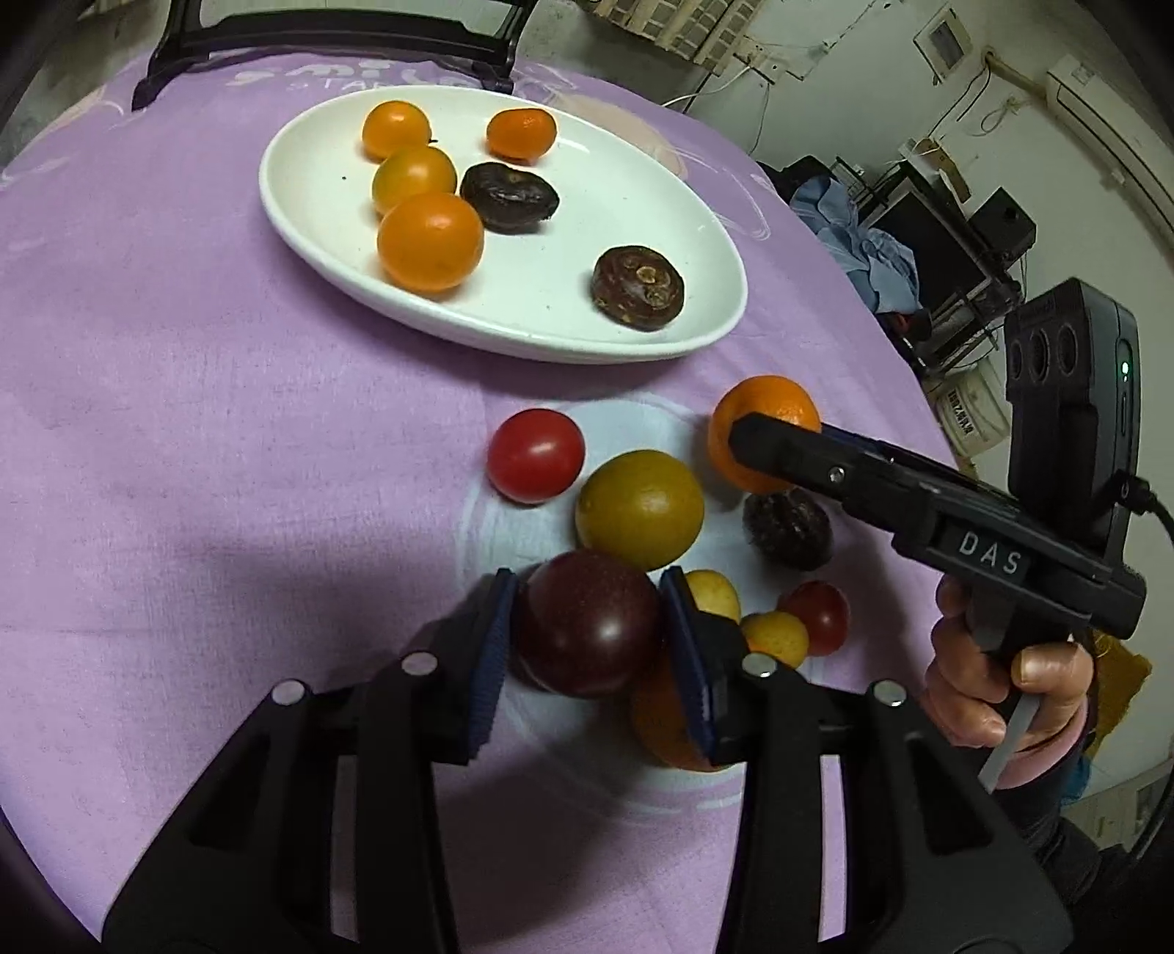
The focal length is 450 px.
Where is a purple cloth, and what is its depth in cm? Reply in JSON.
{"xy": [238, 465], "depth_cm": 10.1}
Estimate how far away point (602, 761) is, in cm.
11.0
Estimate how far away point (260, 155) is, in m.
0.15
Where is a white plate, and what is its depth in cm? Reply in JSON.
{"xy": [523, 303], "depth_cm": 17.5}
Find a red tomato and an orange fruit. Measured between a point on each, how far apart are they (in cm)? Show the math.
Red tomato: pixel (536, 452), depth ≈ 12.7 cm
Orange fruit: pixel (434, 236), depth ≈ 12.9 cm
Gap across the image ≈ 8.0 cm
Depth gap = 12.9 - 12.7 = 0.2 cm
Total distance = √(gap across the image² + depth gap²) = √(8.0² + 0.2²) = 8.0 cm
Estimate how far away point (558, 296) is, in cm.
18.6
